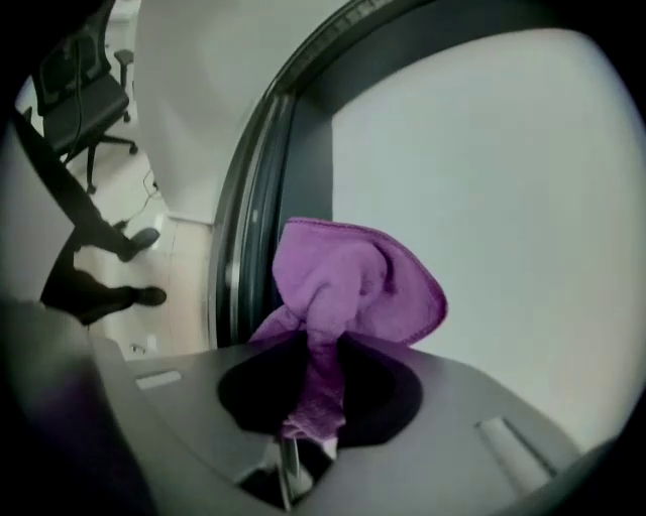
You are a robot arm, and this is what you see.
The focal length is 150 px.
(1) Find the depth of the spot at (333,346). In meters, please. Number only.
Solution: 0.094
